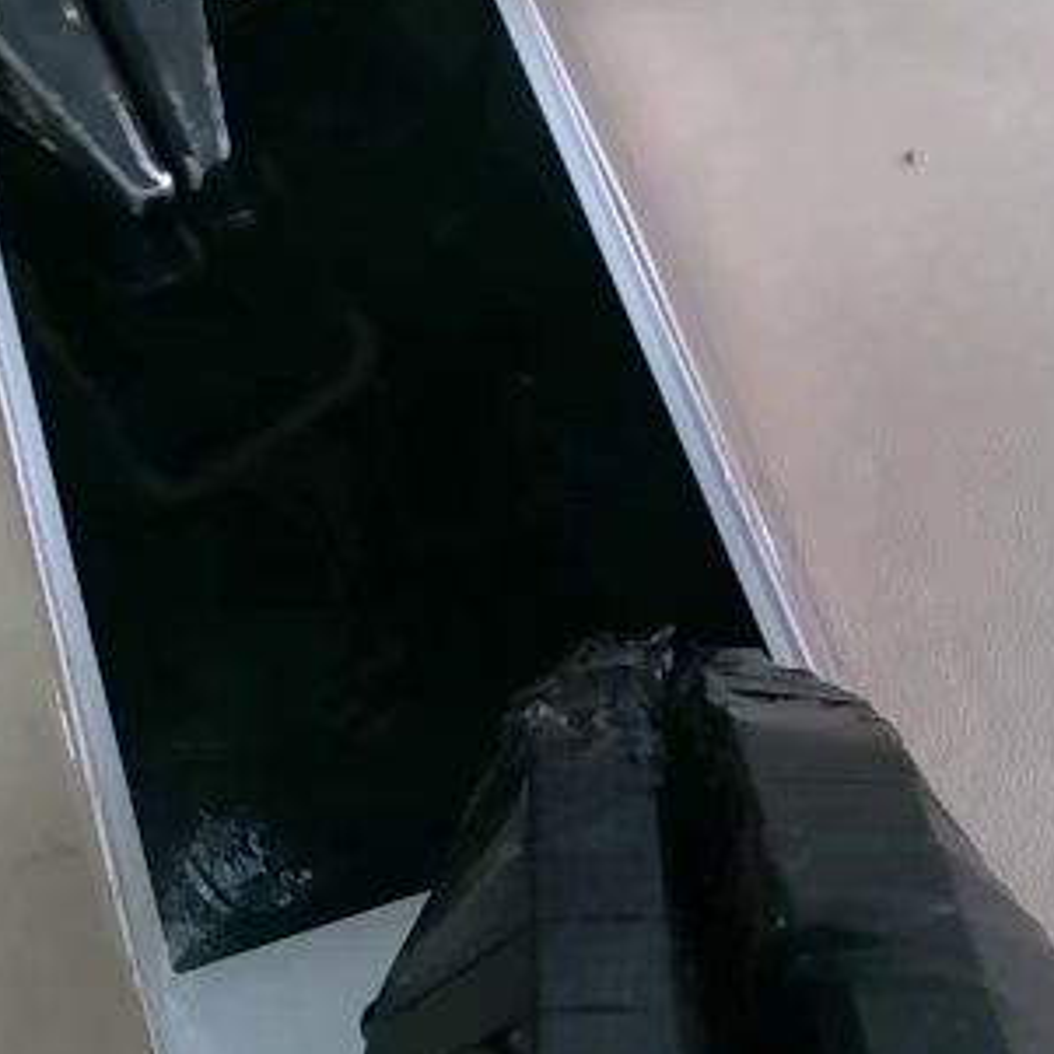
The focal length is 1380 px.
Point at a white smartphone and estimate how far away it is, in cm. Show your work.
Position in the image: (299, 628)
Edges: (38, 565), (702, 390)
Span in pixels = √((702 - 38)² + (565 - 390)²) = 687 px
Real span ≈ 6.2 cm
Distance = focal length · real span / span in pixels = 1380 · 6.2 / 687 = 12.5 cm
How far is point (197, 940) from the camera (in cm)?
11.3
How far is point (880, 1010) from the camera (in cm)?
5.9
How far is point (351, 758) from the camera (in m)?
0.114
